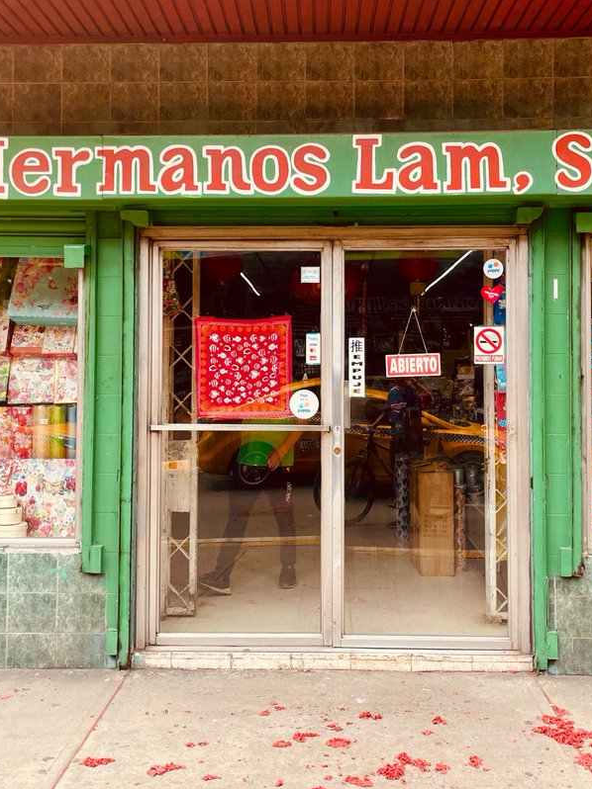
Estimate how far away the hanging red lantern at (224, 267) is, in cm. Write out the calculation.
Endpoints: (201, 268), (243, 268)
True span ≈ 26.9 cm
Apparent span = 243 - 201 = 42 px
Focal length ≈ 760 px
Depth = focal length × true span / apparent span = 760 × 26.9 / 42 = 486.8 cm
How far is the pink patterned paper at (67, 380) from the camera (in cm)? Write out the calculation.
Endpoints: (65, 357), (65, 403)
True span ≈ 30.0 cm
Apparent span = 403 - 357 = 46 px
Depth = focal length × true span / apparent span = 760 × 30.0 / 46 = 495.7 cm
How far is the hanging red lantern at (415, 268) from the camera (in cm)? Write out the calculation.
Endpoints: (397, 267), (438, 267)
True span ≈ 26.0 cm
Apparent span = 438 - 397 = 41 px
Depth = focal length × true span / apparent span = 760 × 26.0 / 41 = 482.0 cm
